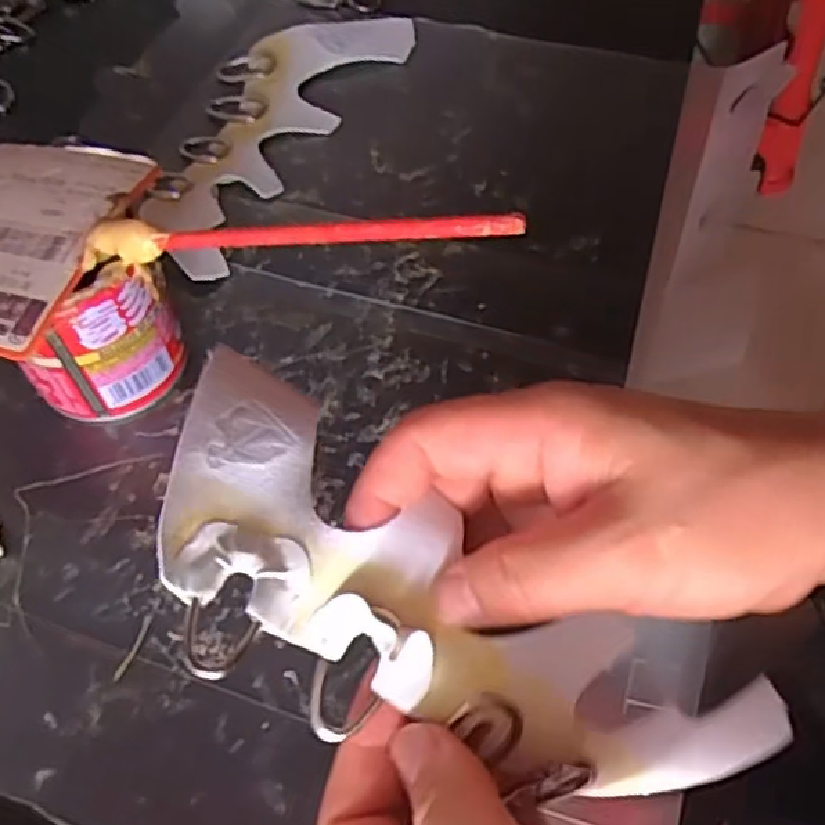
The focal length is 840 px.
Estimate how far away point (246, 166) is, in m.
0.433
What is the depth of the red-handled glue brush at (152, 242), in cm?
26.9
